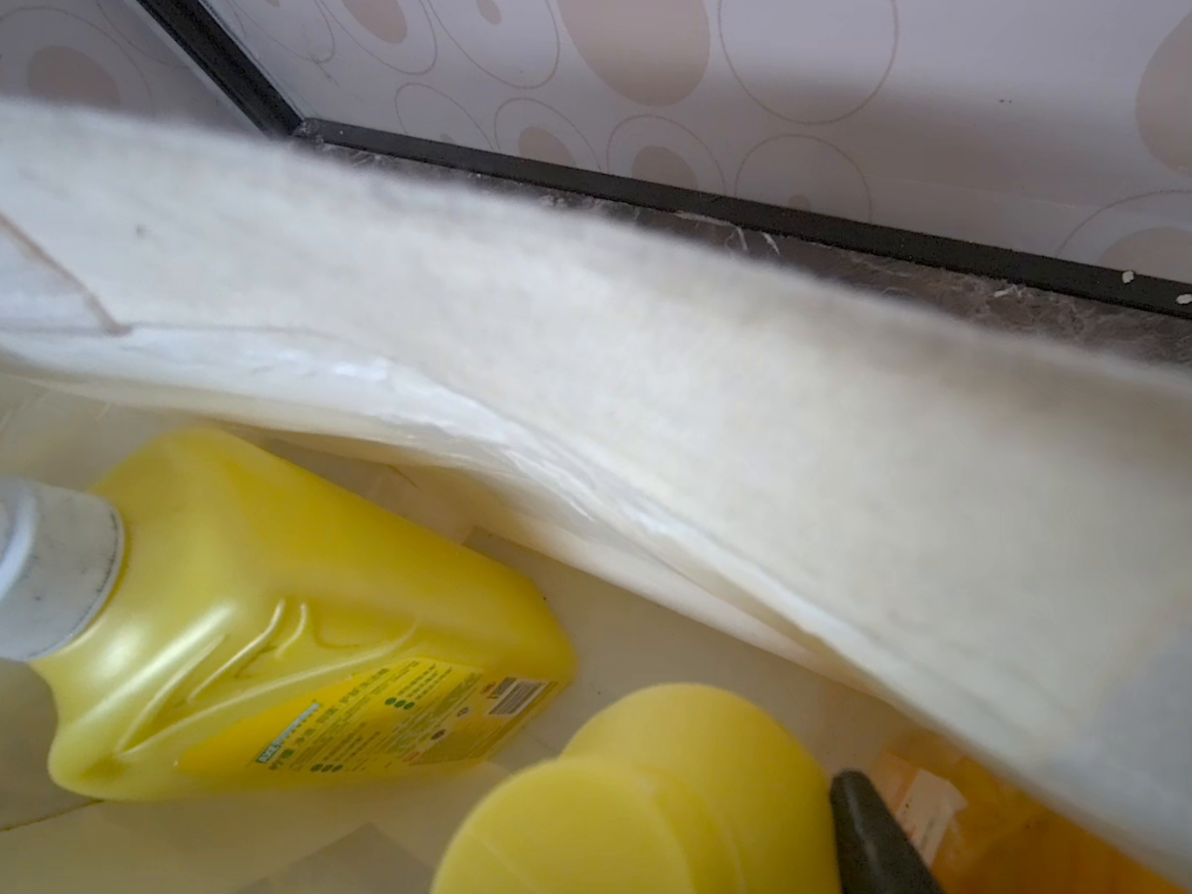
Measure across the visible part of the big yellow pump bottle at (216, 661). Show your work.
Physical size ≈ 10.8 cm
Edges: (197, 429), (228, 790)
Apparent size = √((228 − 197)² + (790 − 429)²) = 362 px
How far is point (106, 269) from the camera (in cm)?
7.1
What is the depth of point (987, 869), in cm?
11.4
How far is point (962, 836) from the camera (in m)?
0.122
